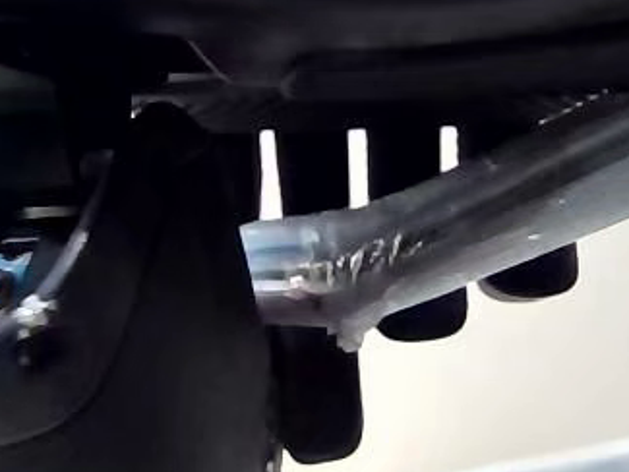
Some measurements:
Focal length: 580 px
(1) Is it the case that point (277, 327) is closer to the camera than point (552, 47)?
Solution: no
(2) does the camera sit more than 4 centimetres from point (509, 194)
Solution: yes
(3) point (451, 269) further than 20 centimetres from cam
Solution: no
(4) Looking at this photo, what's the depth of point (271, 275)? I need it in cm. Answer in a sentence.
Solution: Point (271, 275) sits about 8.8 centimetres away.
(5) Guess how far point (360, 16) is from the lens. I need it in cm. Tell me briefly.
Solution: Depth: 5.3 centimetres.
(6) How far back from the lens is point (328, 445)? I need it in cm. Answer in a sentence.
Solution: Its depth is about 10.2 centimetres.
